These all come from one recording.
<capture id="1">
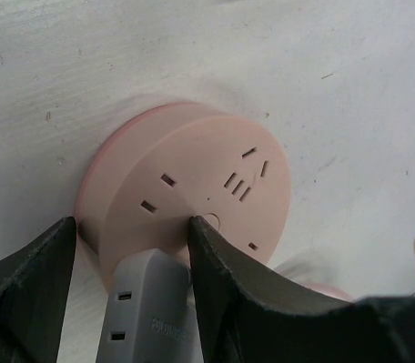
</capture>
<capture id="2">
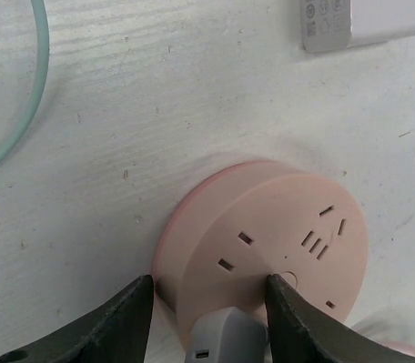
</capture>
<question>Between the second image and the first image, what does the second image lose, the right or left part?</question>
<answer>Right</answer>
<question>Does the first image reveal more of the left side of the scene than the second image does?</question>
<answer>No</answer>
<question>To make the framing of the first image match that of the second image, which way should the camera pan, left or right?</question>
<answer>Left</answer>
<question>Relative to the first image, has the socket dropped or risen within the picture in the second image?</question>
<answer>Dropped</answer>
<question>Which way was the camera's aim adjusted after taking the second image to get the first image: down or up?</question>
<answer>Down</answer>
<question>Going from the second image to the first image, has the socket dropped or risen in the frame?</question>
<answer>Risen</answer>
